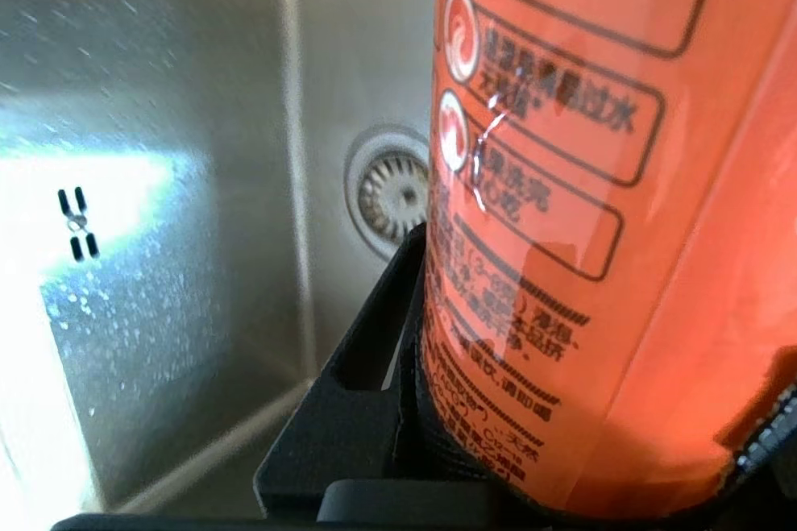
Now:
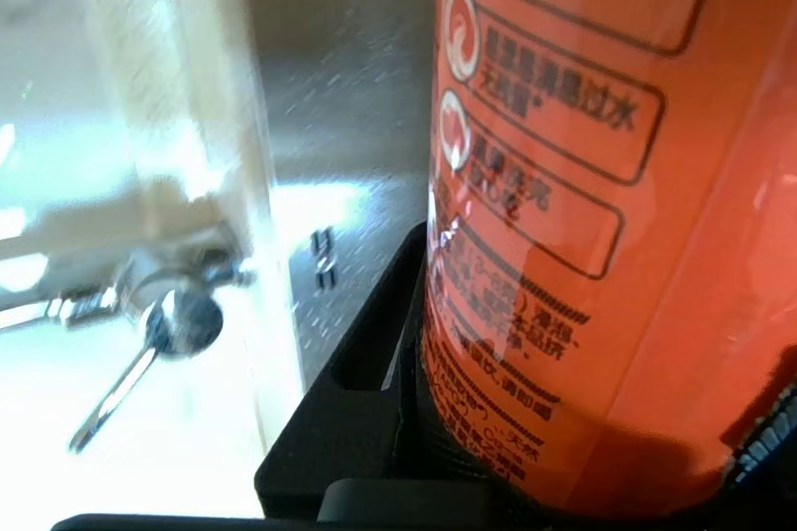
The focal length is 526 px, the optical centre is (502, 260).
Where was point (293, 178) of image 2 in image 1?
[21, 128]
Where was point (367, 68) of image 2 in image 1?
[112, 3]
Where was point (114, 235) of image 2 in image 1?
out of view
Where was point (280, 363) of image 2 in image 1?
[27, 358]
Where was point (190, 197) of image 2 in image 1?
out of view
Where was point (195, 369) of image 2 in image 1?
out of view
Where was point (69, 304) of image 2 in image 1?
out of view
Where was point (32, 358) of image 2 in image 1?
out of view
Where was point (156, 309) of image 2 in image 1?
out of view
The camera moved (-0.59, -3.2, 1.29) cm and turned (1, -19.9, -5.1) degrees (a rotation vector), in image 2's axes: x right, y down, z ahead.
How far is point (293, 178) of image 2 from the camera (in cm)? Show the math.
Match in image 1: (21, 128)
Lens distortion: small
Without the rotation = (21, 128) rotated by (-1, 19.9, 5.1) degrees = (294, 136)
Disparity in y = 136 - 178 = -42 px
Pixels from centre = 136 - 260 = -124 px
Depth = (focal length * move down - pixels from centre * move ahead) / disparity = (526 * (-3.2) - (-124) * 1.29) / (-42) = (-1683.2 - (-159.96)) / (-42) = -1523.24 / (-42) = 36.3 cm
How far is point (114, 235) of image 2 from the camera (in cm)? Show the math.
Match in image 1: out of view, so can't triangulate
Estimated depth ≈ 33.9 cm
